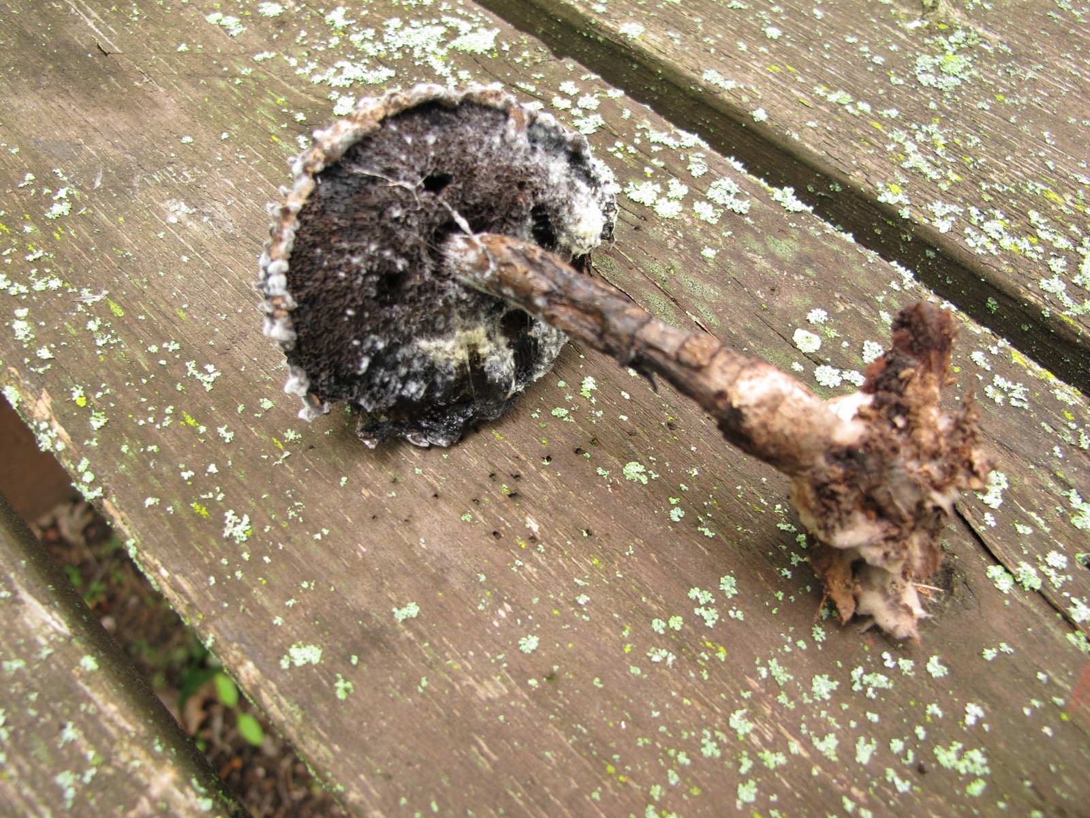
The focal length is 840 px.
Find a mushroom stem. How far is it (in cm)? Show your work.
Location: (781, 422)
Opposite edges: (449, 239), (946, 514)
Span in the image = sqrt((946 - 449)**2 + (514 - 239)**2) = 568 px
Physical span ~ 10.3 cm
Depth = focal length * physical span / span in the image = 840 * 10.3 / 568 = 15.2 cm
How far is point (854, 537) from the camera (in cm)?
15.2
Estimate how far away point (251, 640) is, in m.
0.157
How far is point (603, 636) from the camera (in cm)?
16.0
